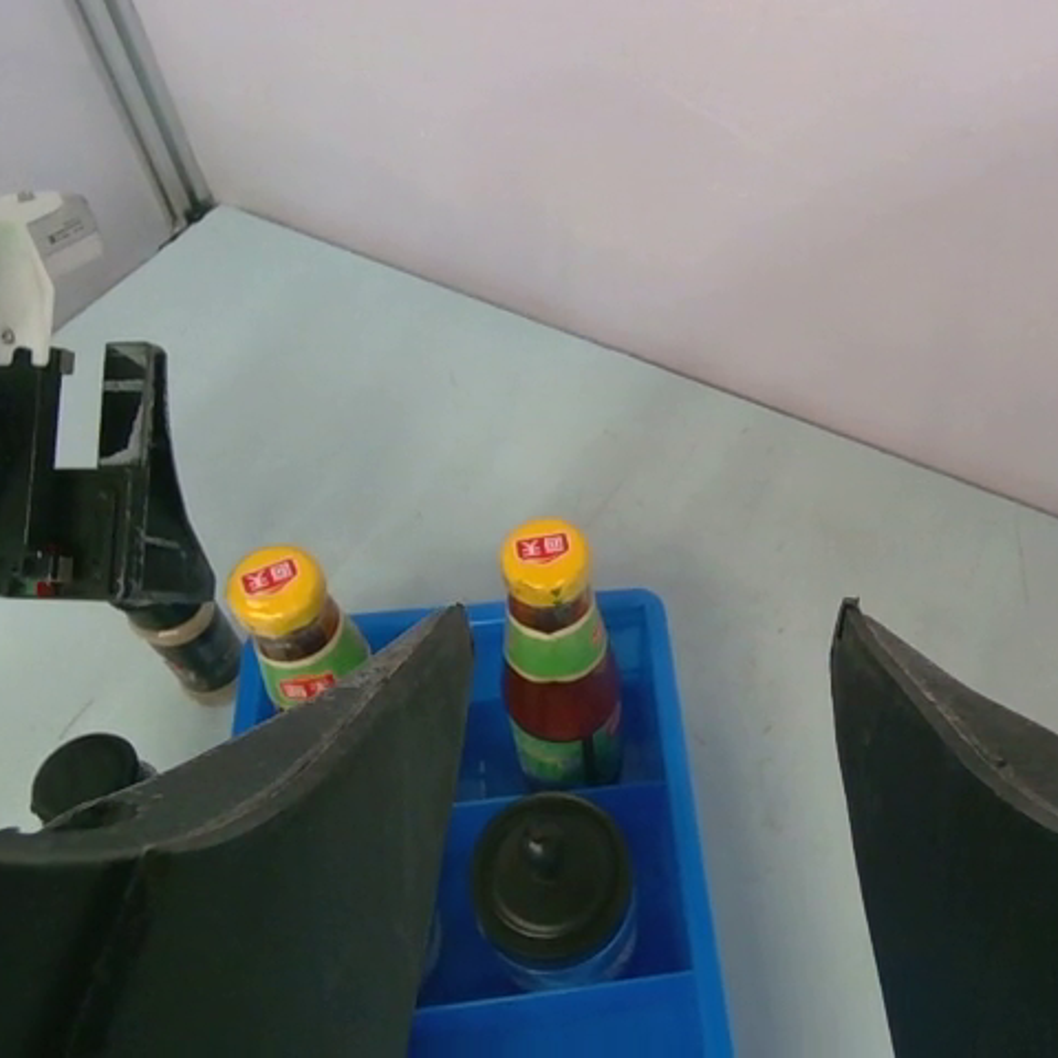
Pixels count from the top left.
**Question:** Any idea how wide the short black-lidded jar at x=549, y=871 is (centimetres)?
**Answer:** Around 6.0 centimetres, I'd say.

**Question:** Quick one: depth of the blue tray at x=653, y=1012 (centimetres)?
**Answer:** Maybe 40.5 centimetres.

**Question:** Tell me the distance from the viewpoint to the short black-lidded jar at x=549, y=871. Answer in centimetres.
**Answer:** Roughly 35.2 centimetres from the viewpoint.

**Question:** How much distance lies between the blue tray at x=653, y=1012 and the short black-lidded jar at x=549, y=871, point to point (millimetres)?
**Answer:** ~103 millimetres

